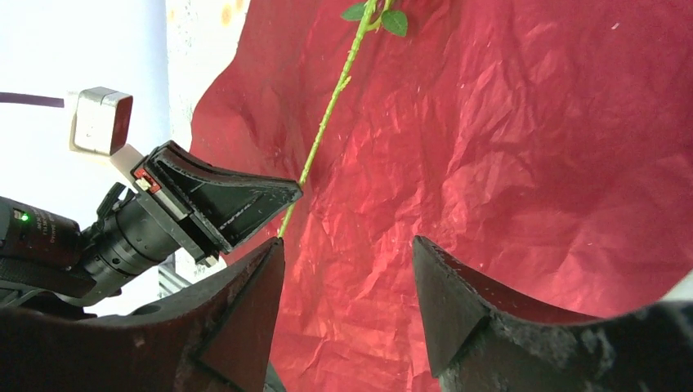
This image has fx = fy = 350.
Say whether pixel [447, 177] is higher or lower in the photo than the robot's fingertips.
higher

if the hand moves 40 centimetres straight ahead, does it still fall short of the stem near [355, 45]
no

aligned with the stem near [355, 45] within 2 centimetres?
no

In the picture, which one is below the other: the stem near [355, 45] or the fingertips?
the fingertips

